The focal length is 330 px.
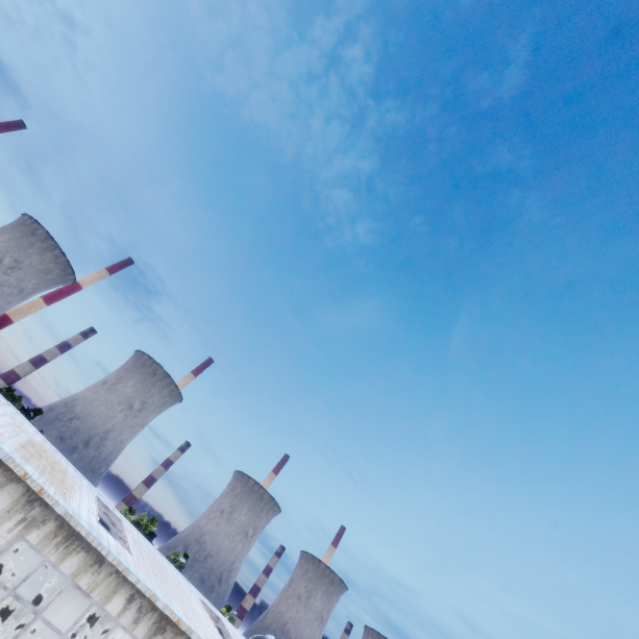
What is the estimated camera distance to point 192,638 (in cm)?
1205

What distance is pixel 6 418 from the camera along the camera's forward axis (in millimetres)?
13798

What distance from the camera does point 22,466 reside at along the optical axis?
417 inches

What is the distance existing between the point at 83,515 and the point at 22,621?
56.8ft

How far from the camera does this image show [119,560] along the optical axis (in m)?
11.3

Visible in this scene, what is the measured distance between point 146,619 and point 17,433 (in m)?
8.61

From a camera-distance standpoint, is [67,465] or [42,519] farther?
[67,465]

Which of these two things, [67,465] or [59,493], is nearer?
[59,493]

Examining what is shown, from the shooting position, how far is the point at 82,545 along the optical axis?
36.6 ft

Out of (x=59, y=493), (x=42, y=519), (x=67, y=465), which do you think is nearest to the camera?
(x=42, y=519)

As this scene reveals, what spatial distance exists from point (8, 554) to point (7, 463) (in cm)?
1783

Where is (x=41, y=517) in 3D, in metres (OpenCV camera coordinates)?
(-8.91, 6.35, 10.73)

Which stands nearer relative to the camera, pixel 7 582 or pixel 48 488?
pixel 48 488

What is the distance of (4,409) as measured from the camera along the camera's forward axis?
48.6 feet

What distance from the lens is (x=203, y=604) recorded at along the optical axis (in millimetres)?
18075

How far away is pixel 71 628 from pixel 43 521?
3.44 meters

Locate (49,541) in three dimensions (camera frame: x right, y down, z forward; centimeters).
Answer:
(-863, 711, 1070)

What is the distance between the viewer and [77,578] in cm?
1089

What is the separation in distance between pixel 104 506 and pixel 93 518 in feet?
14.9

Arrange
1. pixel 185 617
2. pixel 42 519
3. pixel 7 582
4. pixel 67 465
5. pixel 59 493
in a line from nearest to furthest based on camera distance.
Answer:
1. pixel 42 519
2. pixel 59 493
3. pixel 185 617
4. pixel 67 465
5. pixel 7 582

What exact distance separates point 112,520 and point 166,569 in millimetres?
3677

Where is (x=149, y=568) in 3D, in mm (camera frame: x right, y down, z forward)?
(-7129, 10479, 13996)

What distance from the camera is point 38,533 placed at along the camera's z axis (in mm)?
10588
